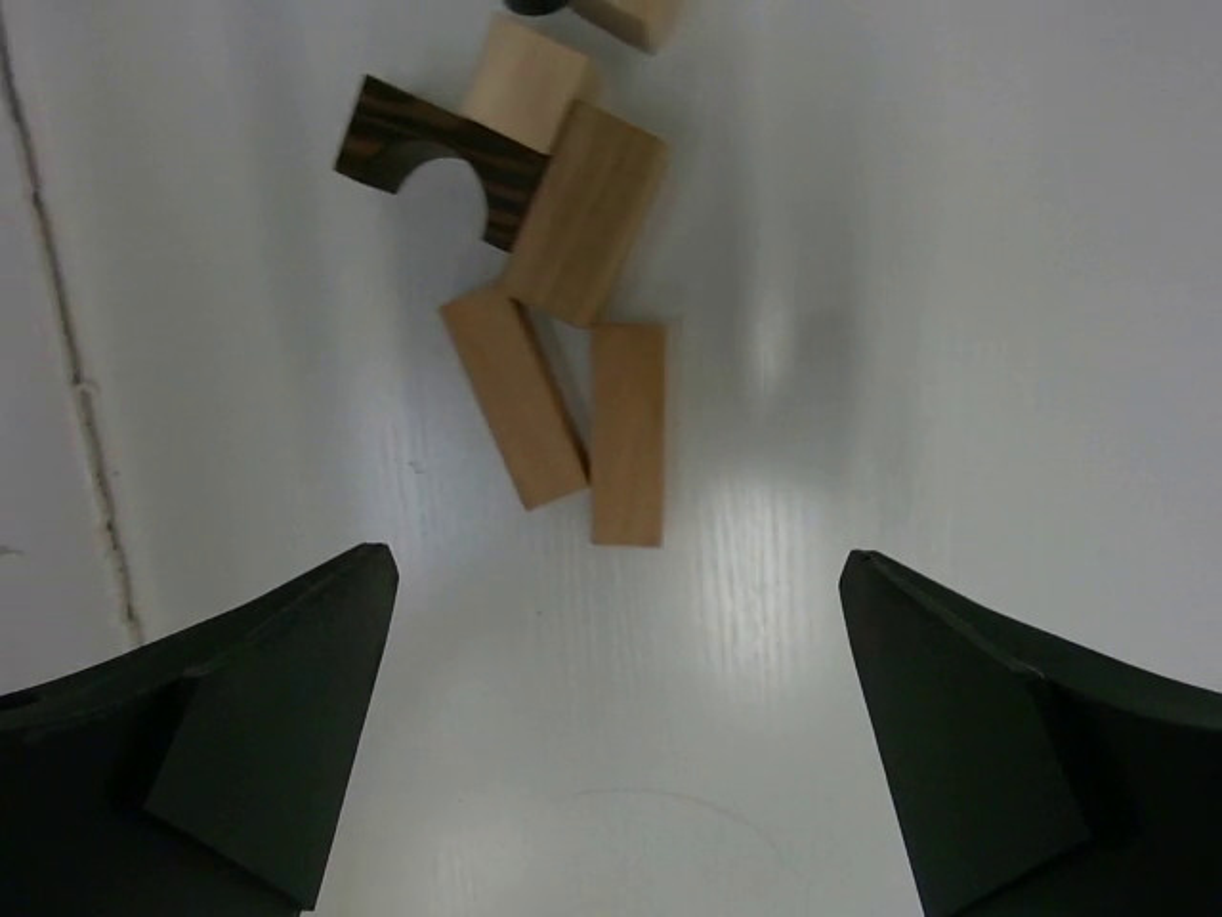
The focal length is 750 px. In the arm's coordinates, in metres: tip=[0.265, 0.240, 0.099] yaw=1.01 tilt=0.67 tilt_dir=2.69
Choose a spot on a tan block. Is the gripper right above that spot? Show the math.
Tan block: pixel (510, 377)
Spot straight below the gripper: (640, 474)
Error right in the picture ≈ -0.042 m
Error up in the picture ≈ 0.031 m
Picture right, in the arm's axes = (cos(yaw), sin(yaw)) = (cos(1.01), sin(1.01)) = (0.532, 0.847)
Picture up, in the arm's axes = (-sin(yaw), cos(yaw)) = (-0.847, 0.532)
Move = error right * picture right + error up * picture up = -0.042 * (0.532, 0.847) + 0.031 * (-0.847, 0.532) = (-0.049, -0.019) m
Target = tip + move = (0.265, 0.240) + (-0.049, -0.019) = (0.216, 0.221) m
Distance to move = sqrt((-0.049)^2 + (-0.019)^2) = 0.053 m
Lined up (within 0.02 m)? 0.053 >= 0.02, so no
